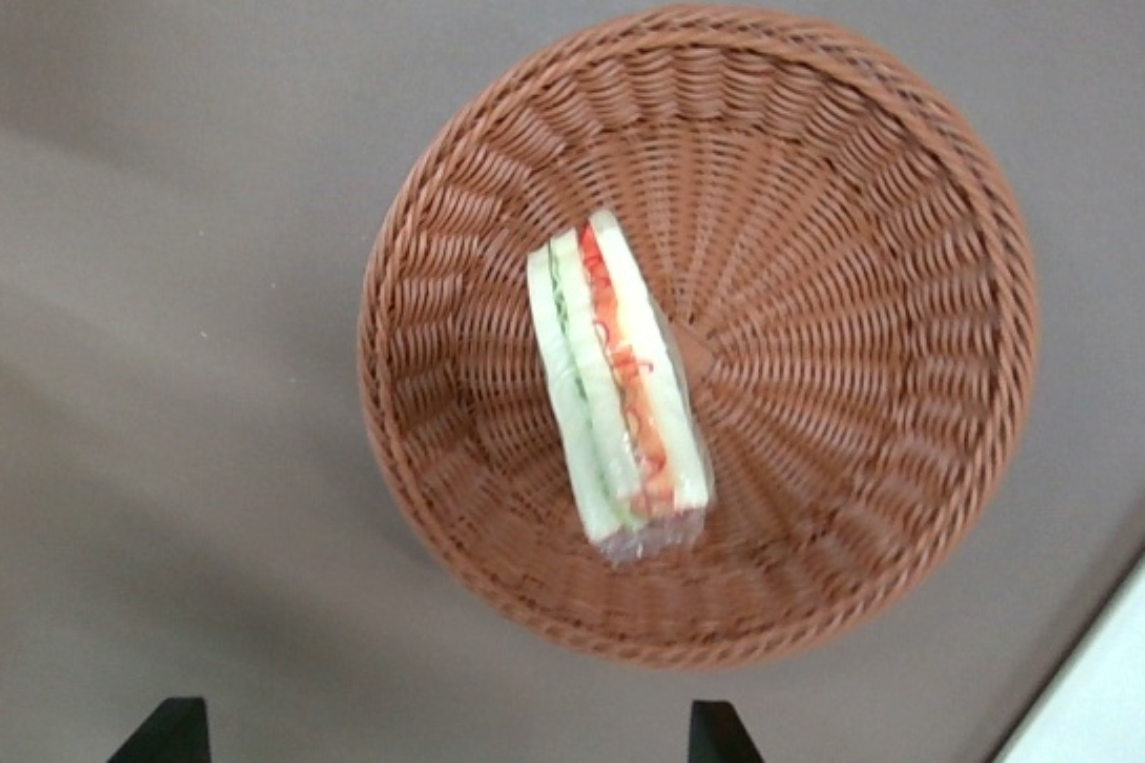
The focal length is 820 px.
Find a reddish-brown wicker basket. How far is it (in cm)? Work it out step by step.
Location: (887, 251)
Edge pixels: (458, 578), (937, 97)
Span in pixels = √((937 − 458)² + (578 − 97)²) = 679 px
True span ≈ 28.9 cm
Distance from the camera = focal length × true span / span in pixels = 820 × 28.9 / 679 = 34.9 cm
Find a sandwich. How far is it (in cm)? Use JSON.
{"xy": [620, 387], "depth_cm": 32.3}
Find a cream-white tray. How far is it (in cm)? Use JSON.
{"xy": [1099, 755], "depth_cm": 44.1}
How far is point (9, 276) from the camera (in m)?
0.438
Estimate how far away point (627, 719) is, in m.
0.470
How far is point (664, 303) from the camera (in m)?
0.388
